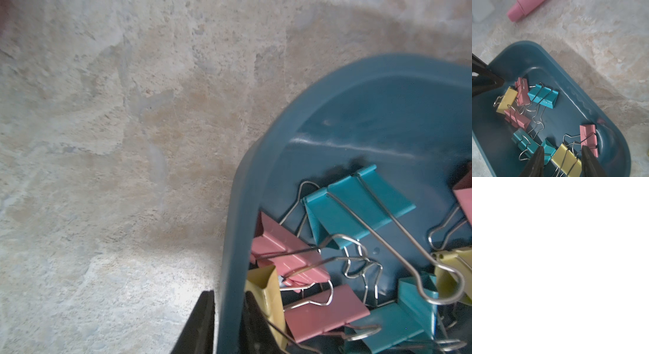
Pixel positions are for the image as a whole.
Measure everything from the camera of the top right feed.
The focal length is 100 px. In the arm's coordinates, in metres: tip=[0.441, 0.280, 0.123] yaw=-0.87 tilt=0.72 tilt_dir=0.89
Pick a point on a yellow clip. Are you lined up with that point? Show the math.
Yellow clip: at (566, 157)
Going straight down, the gripper lands at: (571, 135)
Gap right in the image ≈ -0.007 m
Gap up in the image ≈ -0.033 m
Image right, in the arm's axes = (cos(yaw), sin(yaw)) = (cos(-0.87), sin(-0.87)) = (0.645, -0.764)
Image up, in the arm's axes = (-sin(yaw), cos(yaw)) = (0.764, 0.645)
Move = gap right × image right + gap up × image up = -0.007 × (0.645, -0.764) + (-0.033) × (0.764, 0.645) = (-0.030, -0.016) m
Goal = tip + move = (0.441, 0.280) + (-0.030, -0.016) = (0.411, 0.264) m
Distance to move = √((-0.030)² + (-0.016)²) = 0.034 m
Lined up (within 0.02 m)? 0.034 ≥ 0.02, so no
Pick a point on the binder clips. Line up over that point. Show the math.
Binder clips: at (543, 95)
Going straight down, the gripper lands at: (571, 135)
Gap right in the image ≈ -0.051 m
Gap up in the image ≈ 0.069 m
Image right, in the arm's axes = (cos(yaw), sin(yaw)) = (cos(-0.87), sin(-0.87)) = (0.645, -0.764)
Image up, in the arm's axes = (-sin(yaw), cos(yaw)) = (0.764, 0.645)
Move = gap right × image right + gap up × image up = -0.051 × (0.645, -0.764) + 0.069 × (0.764, 0.645) = (0.020, 0.083) m
Goal = tip + move = (0.441, 0.280) + (0.020, 0.083) = (0.461, 0.363) m
Distance to move = √(0.020² + 0.083²) = 0.085 m
Lined up before moving (within 0.02 m)? 0.085 ≥ 0.02, so no
